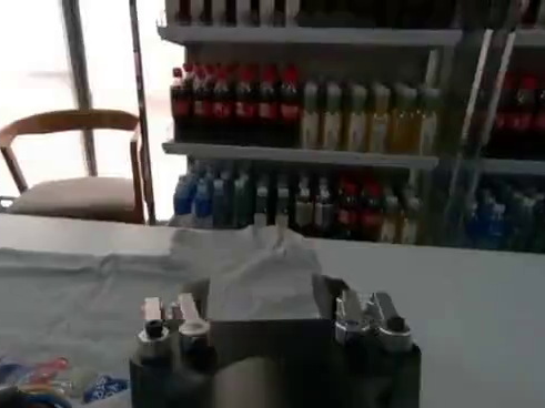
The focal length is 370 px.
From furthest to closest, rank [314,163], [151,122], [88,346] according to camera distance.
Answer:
[151,122], [314,163], [88,346]

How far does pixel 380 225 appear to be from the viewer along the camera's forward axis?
125.1 centimetres

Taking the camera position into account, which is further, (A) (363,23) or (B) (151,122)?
(B) (151,122)

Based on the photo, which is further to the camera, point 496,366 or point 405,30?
point 405,30

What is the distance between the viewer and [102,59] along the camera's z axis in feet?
5.749

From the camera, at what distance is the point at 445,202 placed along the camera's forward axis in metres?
1.154

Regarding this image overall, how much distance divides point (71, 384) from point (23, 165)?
214.8cm

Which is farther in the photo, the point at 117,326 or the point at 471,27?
the point at 471,27

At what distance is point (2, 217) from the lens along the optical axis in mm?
533

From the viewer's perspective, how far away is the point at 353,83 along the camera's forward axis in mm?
1213

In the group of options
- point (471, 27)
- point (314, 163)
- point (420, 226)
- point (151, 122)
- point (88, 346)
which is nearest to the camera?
point (88, 346)

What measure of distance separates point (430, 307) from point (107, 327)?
0.320m

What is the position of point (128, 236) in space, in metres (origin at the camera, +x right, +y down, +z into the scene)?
(-0.199, 0.045, 0.496)

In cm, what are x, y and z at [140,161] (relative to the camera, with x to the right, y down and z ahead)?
(-49.6, -16.0, 135.8)

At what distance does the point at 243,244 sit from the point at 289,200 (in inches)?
31.17

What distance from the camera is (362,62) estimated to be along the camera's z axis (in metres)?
1.412

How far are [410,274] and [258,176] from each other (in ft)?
3.169

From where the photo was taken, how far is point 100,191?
1.421m

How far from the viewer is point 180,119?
1.217m

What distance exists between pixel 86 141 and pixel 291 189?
4.021 ft

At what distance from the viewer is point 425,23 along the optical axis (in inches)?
42.60

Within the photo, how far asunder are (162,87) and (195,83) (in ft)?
2.185

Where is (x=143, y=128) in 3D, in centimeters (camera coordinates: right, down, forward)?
(-40.0, -23.5, 112.4)
